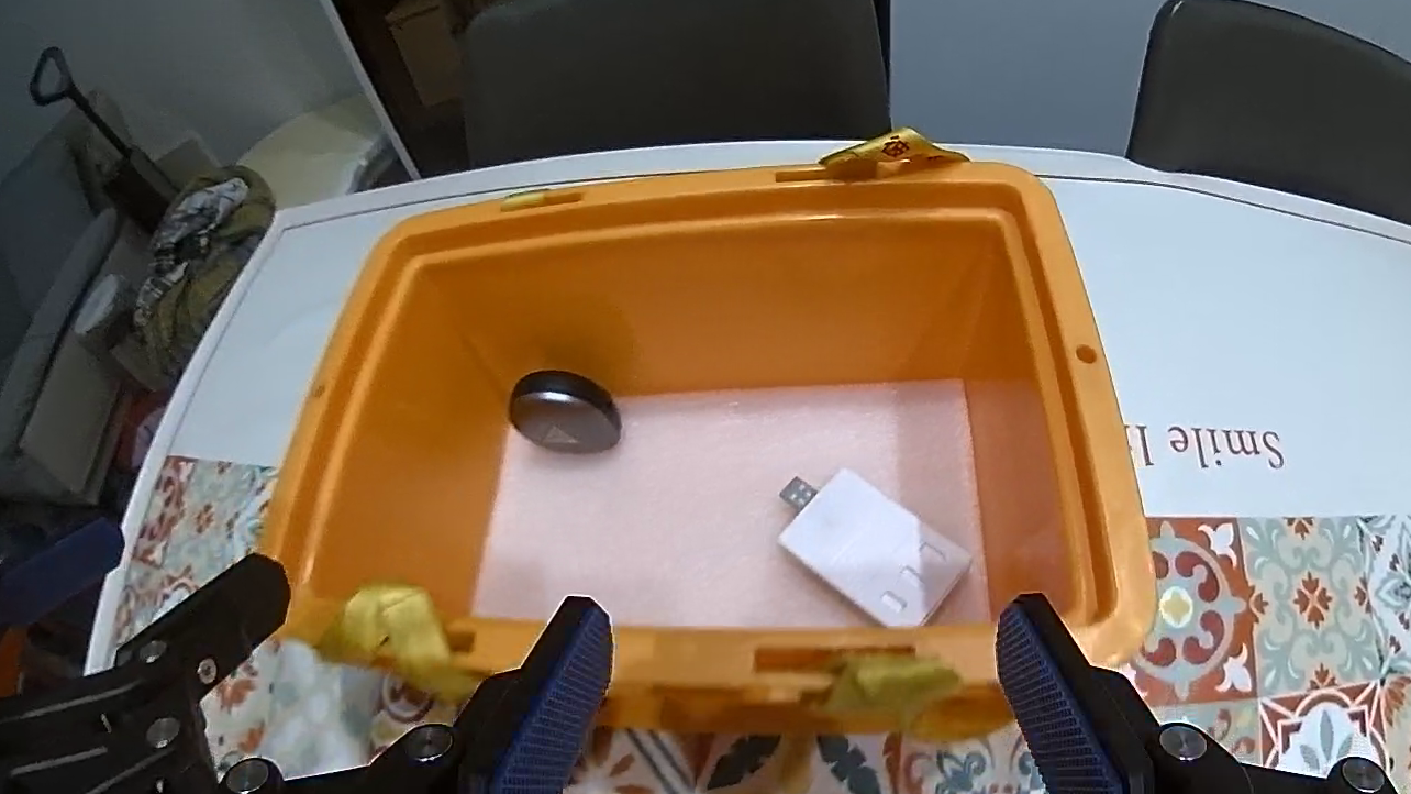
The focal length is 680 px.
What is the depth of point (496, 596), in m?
0.315
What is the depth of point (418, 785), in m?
0.067
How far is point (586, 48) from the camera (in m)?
0.494
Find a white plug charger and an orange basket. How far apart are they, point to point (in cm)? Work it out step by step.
White plug charger: at (893, 566), depth ≈ 28.9 cm
Orange basket: at (796, 283), depth ≈ 29.0 cm
Difference in the image plane ≈ 13.0 cm
Depth difference = 29.0 - 28.9 = 0.1 cm
Straight-line distance = sqrt(difference in the image plane^2 + depth difference^2) = sqrt(13.0^2 + 0.1^2) = 13.0 cm
